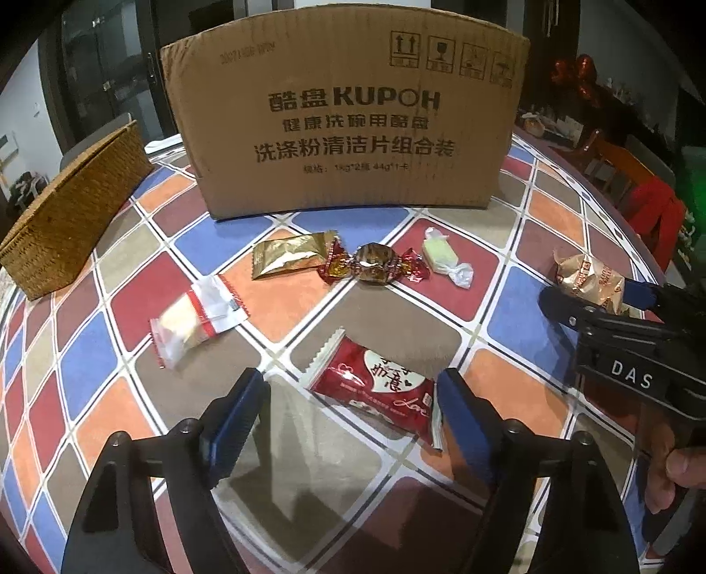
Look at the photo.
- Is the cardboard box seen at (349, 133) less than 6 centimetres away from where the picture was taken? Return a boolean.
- False
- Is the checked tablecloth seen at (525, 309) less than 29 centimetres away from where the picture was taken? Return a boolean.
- True
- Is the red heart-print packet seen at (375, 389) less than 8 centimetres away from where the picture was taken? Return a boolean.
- False
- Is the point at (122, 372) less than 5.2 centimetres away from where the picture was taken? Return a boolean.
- False
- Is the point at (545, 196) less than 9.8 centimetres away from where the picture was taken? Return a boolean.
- False
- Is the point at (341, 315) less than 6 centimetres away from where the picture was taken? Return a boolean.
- False
